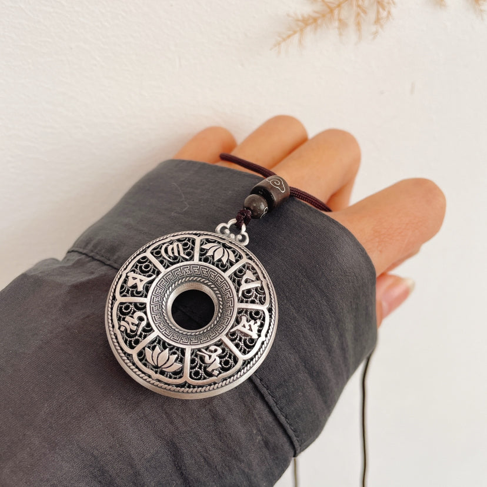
Question: Which is closer: the silver pendant at x=179, y=342, point x=56, y=98?
[A] the silver pendant at x=179, y=342
[B] point x=56, y=98
Answer: [A]

Question: Which is closer: point x=387, y=76, the carved bead at x=272, y=190?
[A] the carved bead at x=272, y=190
[B] point x=387, y=76
Answer: [A]

Question: Tell me the distance from the viewpoint to point x=34, y=369.
[A] 4.8 inches
[B] 6.9 inches
Answer: [B]

Question: What is the depth value of point x=267, y=248?
[A] 5.4 inches
[B] 7.7 inches
Answer: [B]

Question: how far the carved bead at x=272, y=190 from the silver pendant at x=179, y=342
[A] 3.1 inches
[B] 2.0 inches
Answer: [B]

